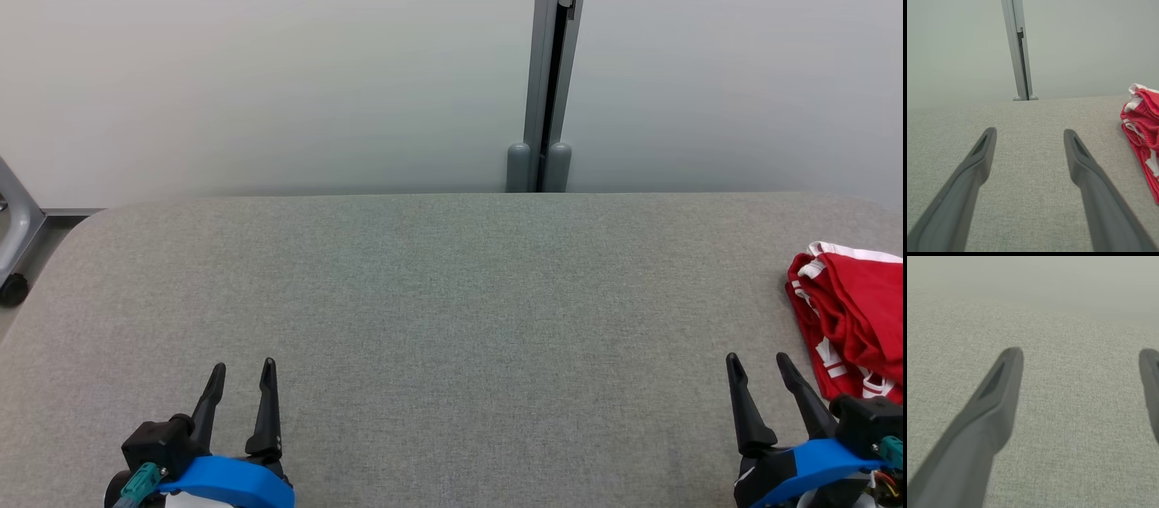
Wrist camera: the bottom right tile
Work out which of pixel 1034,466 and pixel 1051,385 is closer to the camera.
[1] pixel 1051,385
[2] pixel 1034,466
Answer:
[2]
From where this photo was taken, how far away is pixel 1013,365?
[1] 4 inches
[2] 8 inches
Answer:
[1]
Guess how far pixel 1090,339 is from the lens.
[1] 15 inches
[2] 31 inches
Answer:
[1]
